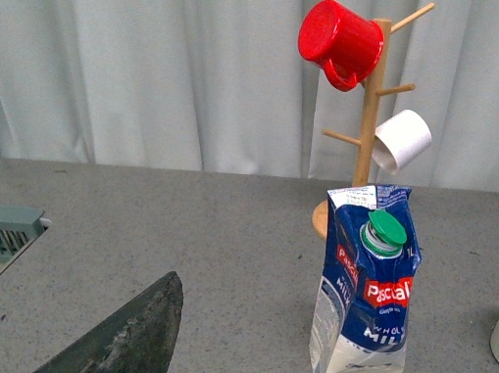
If the gripper's shell got scuffed by the wooden mug tree, which side, left or right in the camera's view, would the scuff least likely be on?
Left

Measuring the gap starting at the gripper and ending at the wooden mug tree, which direction would the ruler point, from the camera's view, right or left?
Right

